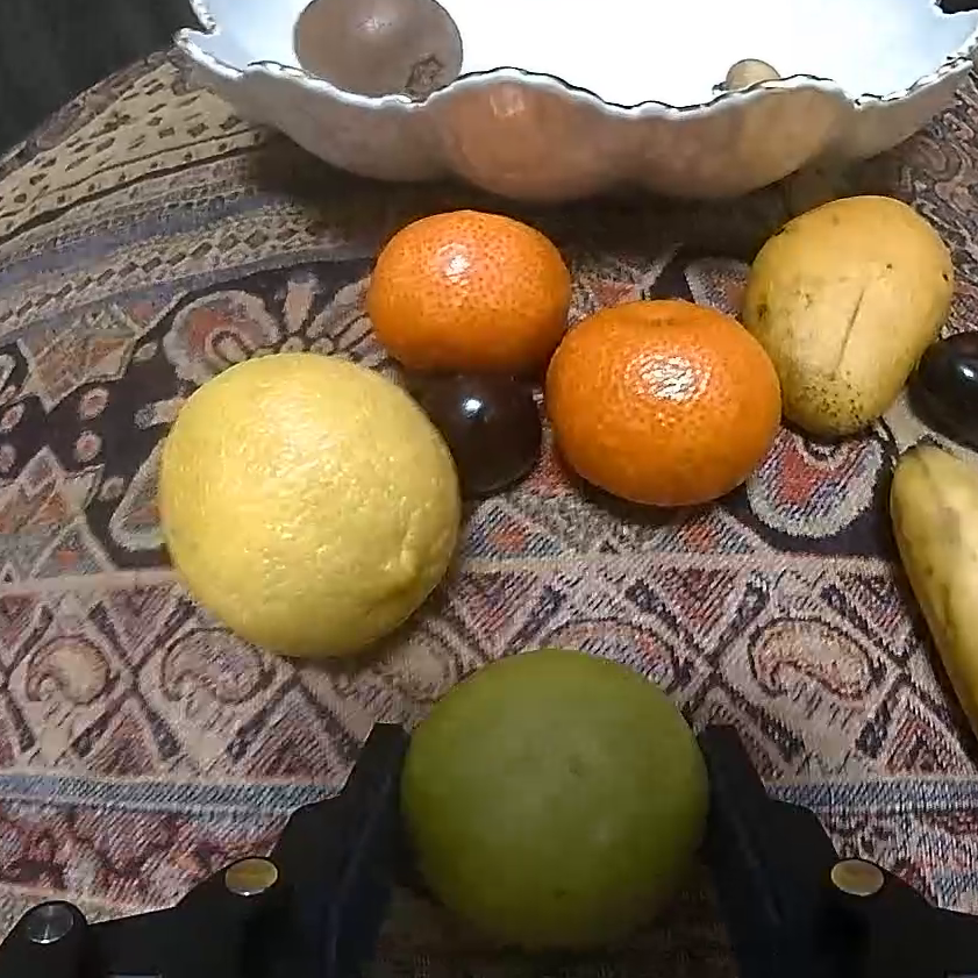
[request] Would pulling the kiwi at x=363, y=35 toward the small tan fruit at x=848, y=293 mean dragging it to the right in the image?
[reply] yes
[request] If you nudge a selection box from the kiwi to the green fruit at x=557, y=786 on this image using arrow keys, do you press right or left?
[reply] right
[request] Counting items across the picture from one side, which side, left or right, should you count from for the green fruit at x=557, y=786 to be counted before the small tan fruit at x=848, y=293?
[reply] left
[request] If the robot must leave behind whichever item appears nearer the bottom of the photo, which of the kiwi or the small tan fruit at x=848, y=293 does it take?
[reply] the kiwi
